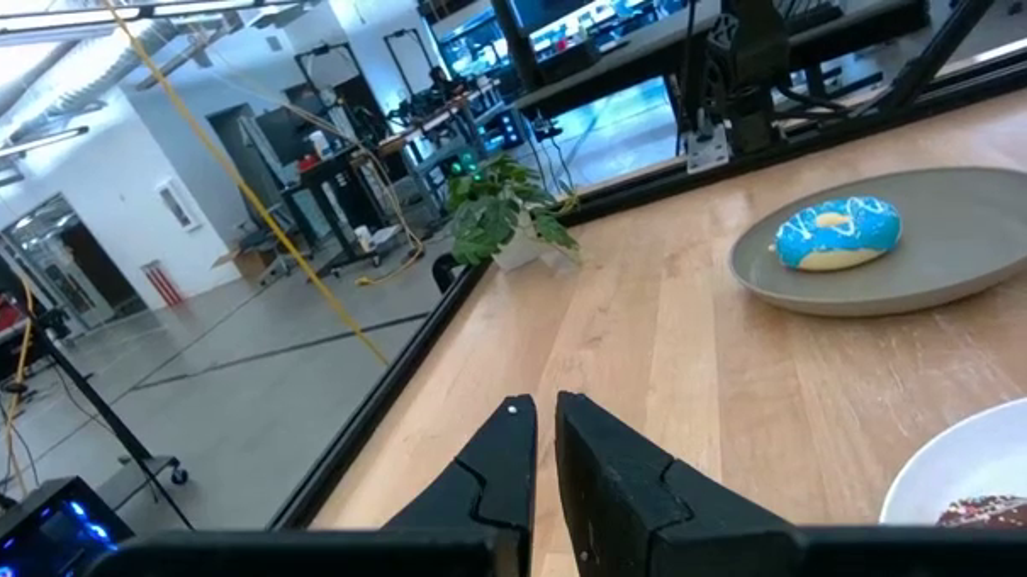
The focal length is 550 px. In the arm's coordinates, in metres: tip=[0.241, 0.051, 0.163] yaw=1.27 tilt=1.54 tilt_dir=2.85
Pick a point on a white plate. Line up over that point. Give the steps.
White plate: at (968, 464)
Going straight down, the gripper lands: below the picture
Offset right in the picture ≈ 0.142 m
Offset up in the picture ≈ 0.094 m
Picture right, in the arm's axes = (cos(yaw), sin(yaw)) = (cos(1.27), sin(1.27)) = (0.296, 0.955)
Picture up, in the arm's axes = (-sin(yaw), cos(yaw)) = (-0.955, 0.296)
Move = offset right × picture right + offset up × picture up = 0.142 × (0.296, 0.955) + 0.094 × (-0.955, 0.296) = (-0.048, 0.163) m
Target = tip + move = (0.241, 0.051) + (-0.048, 0.163) = (0.193, 0.214) m
Length of the move = √((-0.048)² + 0.163²) = 0.170 m
Lined up before moving (within 0.02 m)? 0.170 ≥ 0.02, so no
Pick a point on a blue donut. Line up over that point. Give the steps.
Blue donut: at (841, 231)
Going straight down, the gripper lands: below the picture
Offset right in the picture ≈ 0.211 m
Offset up in the picture ≈ 0.292 m
Picture right, in the arm's axes = (cos(yaw), sin(yaw)) = (cos(1.27), sin(1.27)) = (0.296, 0.955)
Picture up, in the arm's axes = (-sin(yaw), cos(yaw)) = (-0.955, 0.296)
Move = offset right × picture right + offset up × picture up = 0.211 × (0.296, 0.955) + 0.292 × (-0.955, 0.296) = (-0.216, 0.288) m
Target = tip + move = (0.241, 0.051) + (-0.216, 0.288) = (0.025, 0.339) m
Length of the move = √((-0.216)² + 0.288²) = 0.360 m
Lined up before moving (within 0.02 m)? 0.360 ≥ 0.02, so no
